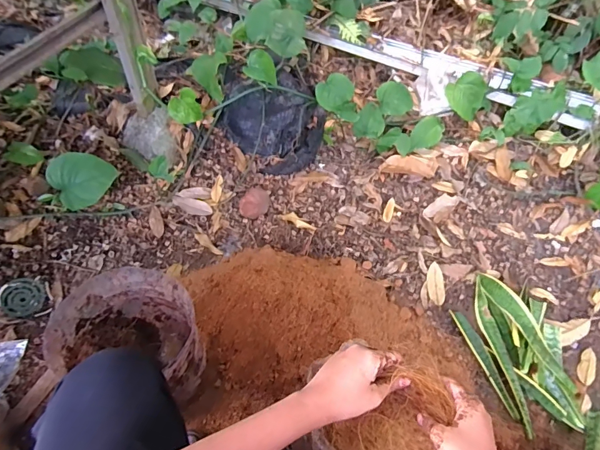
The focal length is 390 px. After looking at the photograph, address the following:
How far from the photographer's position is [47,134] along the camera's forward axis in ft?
3.948

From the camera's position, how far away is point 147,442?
16.05 inches

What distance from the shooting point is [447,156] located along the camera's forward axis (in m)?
1.261

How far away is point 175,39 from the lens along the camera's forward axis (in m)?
1.610

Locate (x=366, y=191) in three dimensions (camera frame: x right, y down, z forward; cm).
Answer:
(20.1, -10.1, 119.3)

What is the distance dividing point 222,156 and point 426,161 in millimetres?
633

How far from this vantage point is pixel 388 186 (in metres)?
1.201

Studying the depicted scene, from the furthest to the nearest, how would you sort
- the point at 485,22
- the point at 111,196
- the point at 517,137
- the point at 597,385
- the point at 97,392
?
the point at 485,22 → the point at 517,137 → the point at 111,196 → the point at 597,385 → the point at 97,392

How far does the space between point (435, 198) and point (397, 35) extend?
27.74 inches

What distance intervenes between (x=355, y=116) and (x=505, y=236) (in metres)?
0.545

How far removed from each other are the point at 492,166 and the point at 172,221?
97.0 cm

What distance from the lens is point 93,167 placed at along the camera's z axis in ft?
3.035

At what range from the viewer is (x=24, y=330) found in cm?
84.6

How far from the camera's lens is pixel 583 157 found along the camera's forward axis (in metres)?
1.195

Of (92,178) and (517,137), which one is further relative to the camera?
(517,137)

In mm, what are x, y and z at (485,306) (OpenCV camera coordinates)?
(471, 207, 999)

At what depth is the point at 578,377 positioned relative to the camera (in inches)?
35.12

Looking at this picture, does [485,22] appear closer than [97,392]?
No

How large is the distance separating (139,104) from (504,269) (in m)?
1.090

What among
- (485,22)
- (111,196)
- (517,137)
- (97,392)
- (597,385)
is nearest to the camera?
(97,392)

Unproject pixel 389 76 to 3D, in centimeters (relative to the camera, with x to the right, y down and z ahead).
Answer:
(32.7, -54.4, 146.5)

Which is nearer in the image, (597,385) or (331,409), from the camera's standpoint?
(331,409)

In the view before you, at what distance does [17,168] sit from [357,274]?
100.0 cm
